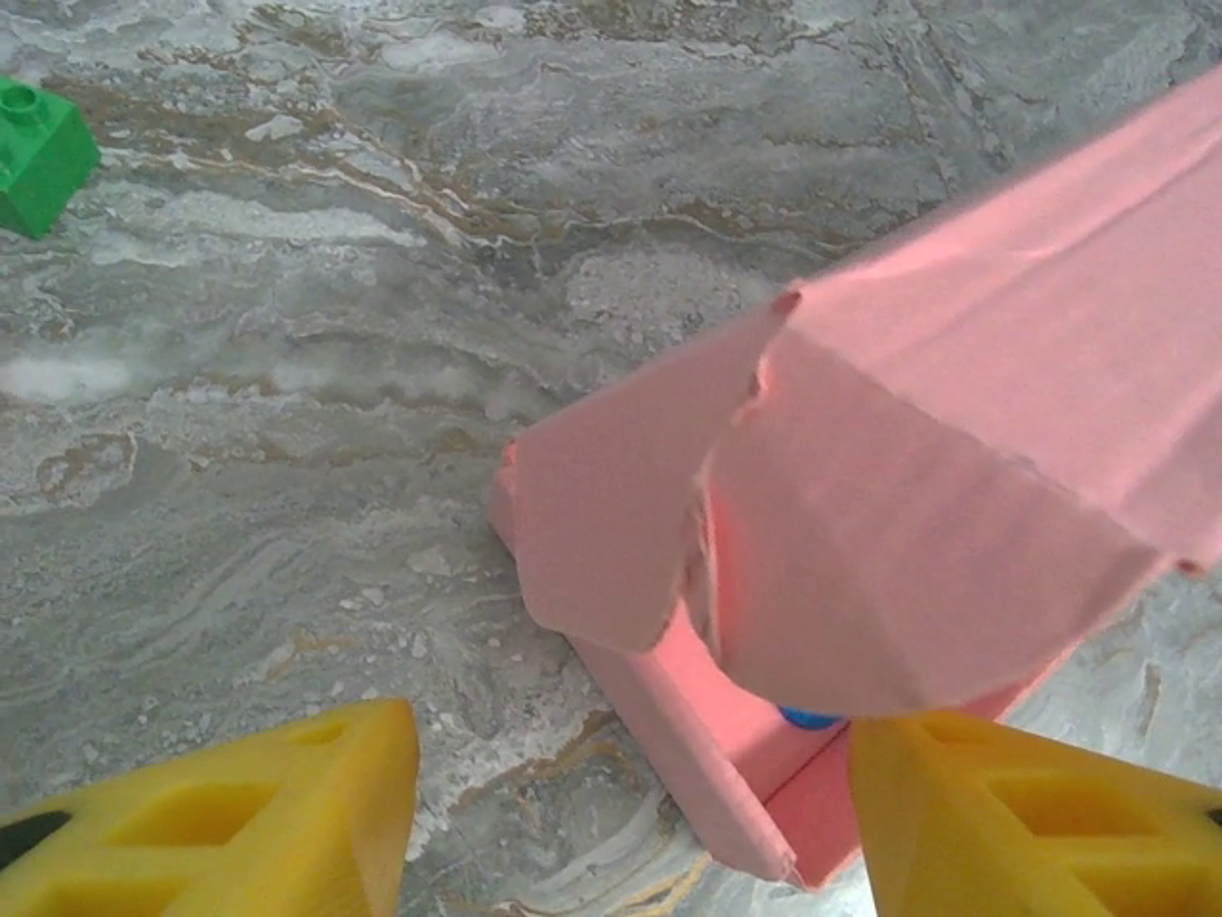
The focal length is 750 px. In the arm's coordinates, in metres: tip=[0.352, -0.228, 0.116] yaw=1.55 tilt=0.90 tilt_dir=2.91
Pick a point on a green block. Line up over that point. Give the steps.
Green block: at (48, 151)
Where the gripper would land: (531, 769)
Error right in the picture ≈ -0.134 m
Error up in the picture ≈ 0.143 m
Picture right, in the arm's axes = (cos(yaw), sin(yaw)) = (cos(1.55), sin(1.55)) = (0.021, 1.000)
Picture up, in the arm's axes = (-sin(yaw), cos(yaw)) = (-1.000, 0.021)
Move = error right · picture right + error up · picture up = -0.134 · (0.021, 1.000) + 0.143 · (-1.000, 0.021) = (-0.146, -0.131) m
Target = tip + move = (0.352, -0.228) + (-0.146, -0.131) = (0.206, -0.359) m
Length of the move = √((-0.146)² + (-0.131)²) = 0.196 m
Lined up to begin with (within 0.02 m)? 0.196 ≥ 0.02, so no
